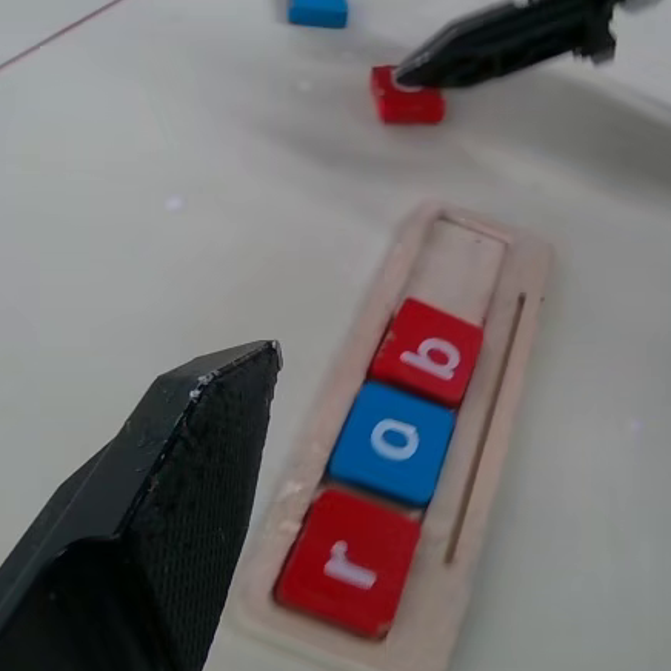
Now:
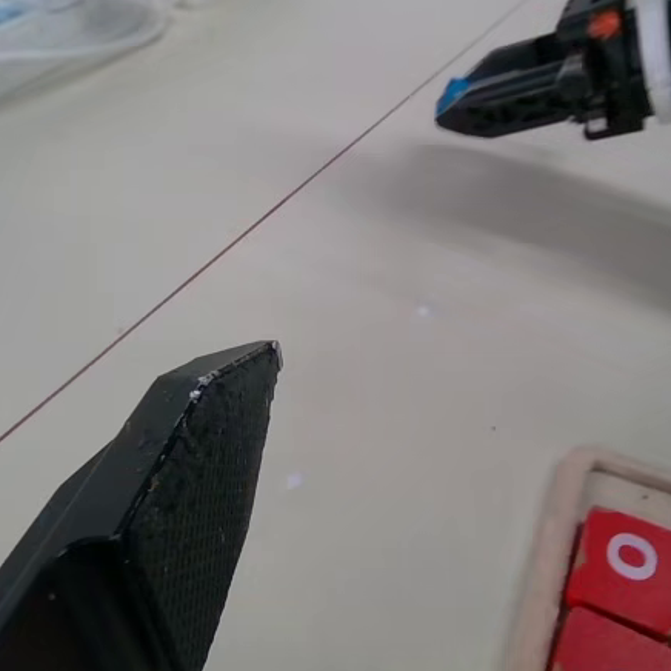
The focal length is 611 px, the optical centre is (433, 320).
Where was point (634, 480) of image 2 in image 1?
[471, 227]
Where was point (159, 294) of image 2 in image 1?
[39, 35]
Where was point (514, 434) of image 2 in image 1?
[375, 185]
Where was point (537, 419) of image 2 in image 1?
[396, 176]
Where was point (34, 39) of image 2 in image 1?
out of view
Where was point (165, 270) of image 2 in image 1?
[44, 13]
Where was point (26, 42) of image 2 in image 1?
out of view
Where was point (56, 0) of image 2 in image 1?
out of view
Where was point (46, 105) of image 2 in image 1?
out of view
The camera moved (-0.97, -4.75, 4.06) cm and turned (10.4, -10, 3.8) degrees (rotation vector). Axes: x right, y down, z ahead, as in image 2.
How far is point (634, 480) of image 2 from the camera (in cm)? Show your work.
In image 1: (471, 227)
Lens distortion: small
Corrected for the turn = (471, 227) rotated by (-10.4, 10, -3.8) degrees = (577, 332)
Shift in y = 332 − 480 = -148 px
Pixels from centre = 332 − 320 = 12 px
Depth = (focal length × move down − pixels from centre × move ahead) / shift = (611 × (-4.75) − 12 × 4.06) / (-148) = (-2902.25 − 48.72) / (-148) = -2950.97 / (-148) = 19.9 cm
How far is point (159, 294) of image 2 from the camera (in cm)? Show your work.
In image 1: (39, 35)
Lens distortion: too large to triangulate
Estimated depth ≈ 23.9 cm
